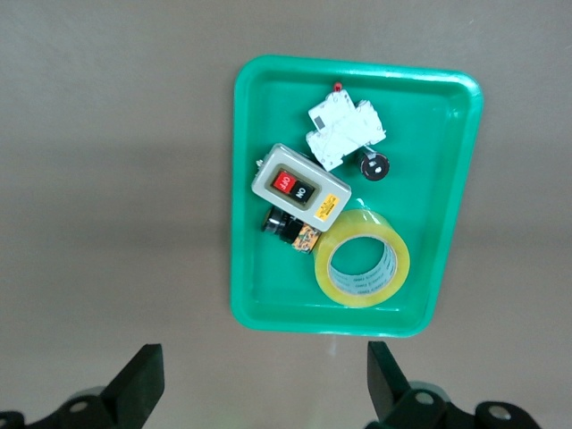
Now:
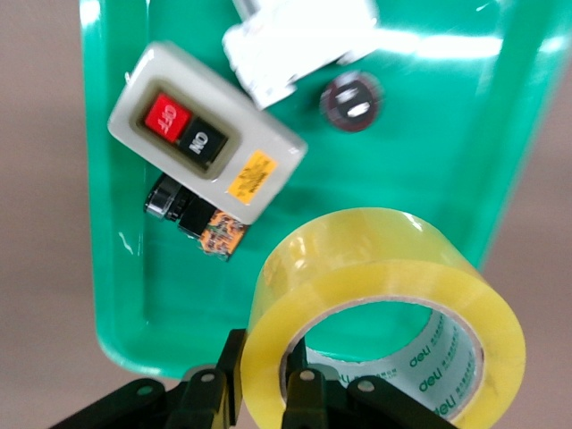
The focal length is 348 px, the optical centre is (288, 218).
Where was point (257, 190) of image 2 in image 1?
[329, 213]
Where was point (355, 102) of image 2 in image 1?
[377, 166]
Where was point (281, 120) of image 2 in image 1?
[333, 173]
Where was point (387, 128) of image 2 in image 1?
[391, 172]
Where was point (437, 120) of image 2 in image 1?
[417, 165]
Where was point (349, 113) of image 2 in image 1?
[375, 171]
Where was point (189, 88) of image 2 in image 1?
[295, 167]
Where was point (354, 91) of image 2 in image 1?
[376, 160]
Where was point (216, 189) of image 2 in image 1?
[309, 214]
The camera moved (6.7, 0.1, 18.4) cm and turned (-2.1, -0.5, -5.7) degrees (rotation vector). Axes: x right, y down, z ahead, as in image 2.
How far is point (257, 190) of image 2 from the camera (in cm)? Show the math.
Match in image 1: (329, 213)
Lens distortion: small
Without the rotation = (329, 213) rotated by (2.1, 0.5, 5.7) degrees = (333, 204)
Parallax in x = 333 − 257 = 76 px
Pixels from centre = 333 − 288 = 45 px
Depth = (focal length × move right − pixels from centre × move ahead) / parallax = (348 × 6.7 − 45 × 18.4) / 76 = (2331.6 − 828) / 76 = 1503.6 / 76 = 19.8 cm
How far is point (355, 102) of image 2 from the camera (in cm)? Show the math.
Match in image 1: (377, 166)
Lens distortion: small
Without the rotation = (377, 166) rotated by (2.1, 0.5, 5.7) degrees = (386, 162)
Parallax in y = 162 − 102 = 60 px
Pixels from centre = 162 − 218 = -56 px
Depth = (focal length × move down − pixels from centre × move ahead) / parallax = (348 × 0.1 − (-56) × 18.4) / 60 = (34.8 − (-1030.4)) / 60 = 1065.2 / 60 = 17.8 cm
